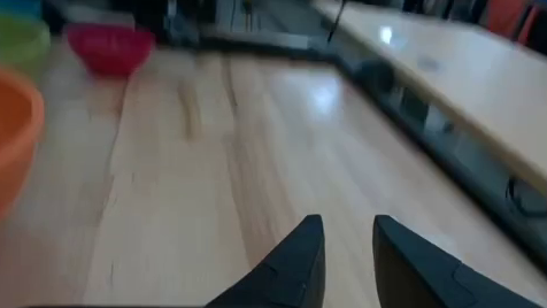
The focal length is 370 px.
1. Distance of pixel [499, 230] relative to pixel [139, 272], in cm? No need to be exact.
36
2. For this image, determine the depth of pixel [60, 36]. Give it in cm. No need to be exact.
66
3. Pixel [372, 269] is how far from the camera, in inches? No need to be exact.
12
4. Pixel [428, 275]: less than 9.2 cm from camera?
Yep.
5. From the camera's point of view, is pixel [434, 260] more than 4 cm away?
Yep.
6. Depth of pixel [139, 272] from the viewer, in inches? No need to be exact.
11
